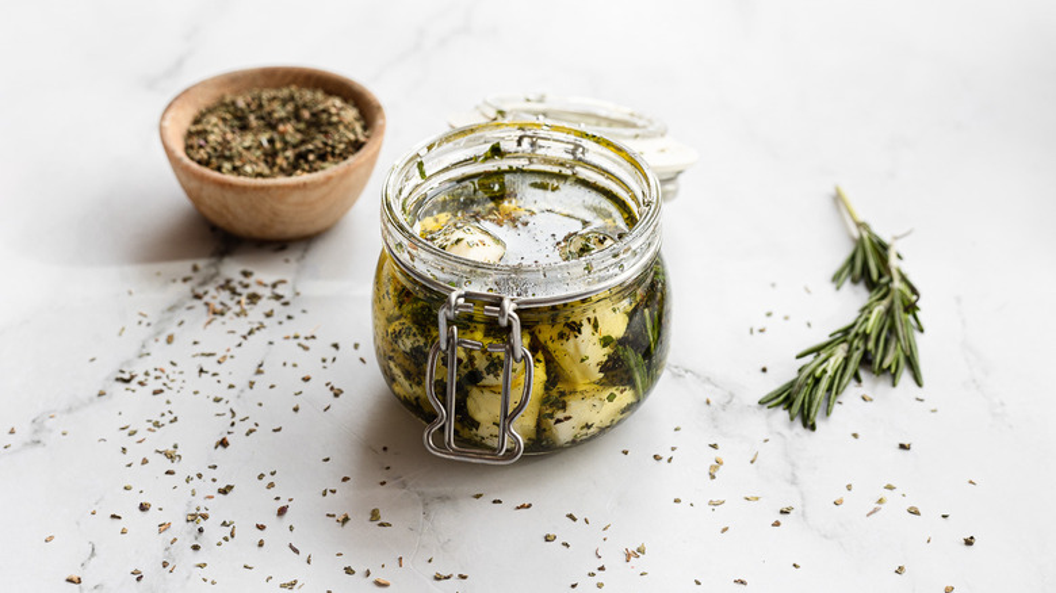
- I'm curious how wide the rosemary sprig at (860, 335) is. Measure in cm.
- 4.6 cm
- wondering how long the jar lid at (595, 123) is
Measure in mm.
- 104 mm
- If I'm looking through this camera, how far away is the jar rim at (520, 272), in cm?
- 50.2 cm
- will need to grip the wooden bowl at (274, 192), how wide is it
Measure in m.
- 0.084 m
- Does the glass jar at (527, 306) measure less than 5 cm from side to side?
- No
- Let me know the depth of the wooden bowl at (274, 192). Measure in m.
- 0.629 m
